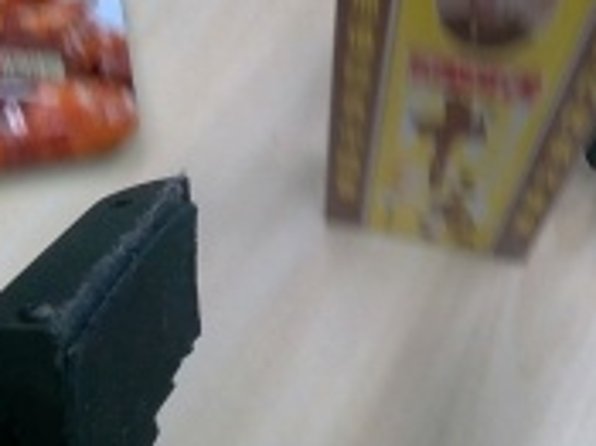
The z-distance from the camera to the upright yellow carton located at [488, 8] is 13.8 cm.
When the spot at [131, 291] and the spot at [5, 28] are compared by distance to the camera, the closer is the spot at [131, 291].
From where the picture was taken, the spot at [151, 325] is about 8.6 cm away.
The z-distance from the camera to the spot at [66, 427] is 7.0 cm.
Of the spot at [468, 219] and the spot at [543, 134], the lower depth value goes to the spot at [543, 134].
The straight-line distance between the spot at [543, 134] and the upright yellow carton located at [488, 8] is 3.8 cm.
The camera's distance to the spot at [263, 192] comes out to 21.9 cm.
